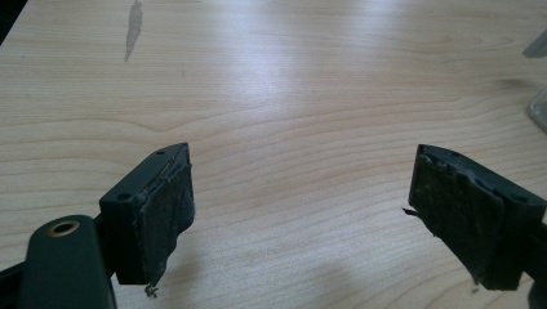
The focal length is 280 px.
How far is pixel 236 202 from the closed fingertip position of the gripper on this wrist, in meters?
0.034

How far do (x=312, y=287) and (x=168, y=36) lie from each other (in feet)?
0.638

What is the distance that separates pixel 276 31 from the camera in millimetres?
239

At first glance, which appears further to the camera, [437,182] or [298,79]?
[298,79]

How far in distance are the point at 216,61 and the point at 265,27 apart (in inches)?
2.74

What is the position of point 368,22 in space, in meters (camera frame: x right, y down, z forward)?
(0.096, -0.134, 0.282)

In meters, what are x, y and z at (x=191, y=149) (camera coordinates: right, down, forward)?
(-0.042, -0.002, 0.144)

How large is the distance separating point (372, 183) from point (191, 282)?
100 millimetres

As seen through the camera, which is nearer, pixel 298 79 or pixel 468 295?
pixel 468 295

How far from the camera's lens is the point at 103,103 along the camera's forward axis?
154mm

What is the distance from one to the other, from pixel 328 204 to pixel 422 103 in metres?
0.124

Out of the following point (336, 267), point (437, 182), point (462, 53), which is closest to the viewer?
point (437, 182)

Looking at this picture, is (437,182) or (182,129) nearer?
(437,182)

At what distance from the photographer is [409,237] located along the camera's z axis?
0.132m

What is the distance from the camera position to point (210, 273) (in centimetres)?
10.8

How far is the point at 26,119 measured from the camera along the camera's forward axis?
0.139 metres

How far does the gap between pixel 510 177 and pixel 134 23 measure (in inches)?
10.93

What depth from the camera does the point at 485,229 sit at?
6.8 centimetres

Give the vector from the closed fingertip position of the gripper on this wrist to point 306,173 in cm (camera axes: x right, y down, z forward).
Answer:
(0.8, 0.2, 3.3)

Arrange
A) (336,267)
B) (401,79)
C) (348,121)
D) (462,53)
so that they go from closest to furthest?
(336,267), (348,121), (401,79), (462,53)

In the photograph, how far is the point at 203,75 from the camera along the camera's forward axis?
0.606 ft

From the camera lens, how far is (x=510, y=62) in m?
0.278

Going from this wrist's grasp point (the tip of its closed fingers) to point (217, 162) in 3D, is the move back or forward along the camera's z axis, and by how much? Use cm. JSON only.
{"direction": "forward", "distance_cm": 2.8}

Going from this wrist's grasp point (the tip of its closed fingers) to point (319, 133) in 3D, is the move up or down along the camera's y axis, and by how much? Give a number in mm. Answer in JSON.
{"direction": "up", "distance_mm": 20}

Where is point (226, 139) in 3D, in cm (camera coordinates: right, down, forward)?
(-2.6, -0.8, 15.2)

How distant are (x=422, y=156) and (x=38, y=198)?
0.148 meters

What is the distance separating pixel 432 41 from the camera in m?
0.279
